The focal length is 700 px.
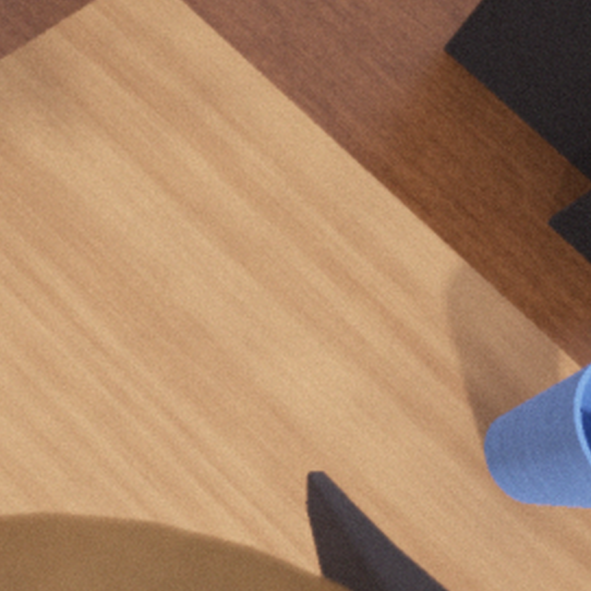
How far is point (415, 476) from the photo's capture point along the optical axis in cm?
35.3

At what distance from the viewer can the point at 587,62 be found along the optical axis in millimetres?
1658

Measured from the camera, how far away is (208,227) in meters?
0.362

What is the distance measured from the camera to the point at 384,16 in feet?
5.979

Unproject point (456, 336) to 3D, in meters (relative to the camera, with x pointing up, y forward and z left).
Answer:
(-0.023, 0.392, -0.085)

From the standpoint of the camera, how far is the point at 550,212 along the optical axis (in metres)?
1.769

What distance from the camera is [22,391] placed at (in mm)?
298

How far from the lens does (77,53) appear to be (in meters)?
0.372

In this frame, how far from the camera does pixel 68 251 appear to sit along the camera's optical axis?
1.081ft

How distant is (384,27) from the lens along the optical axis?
180.8 cm
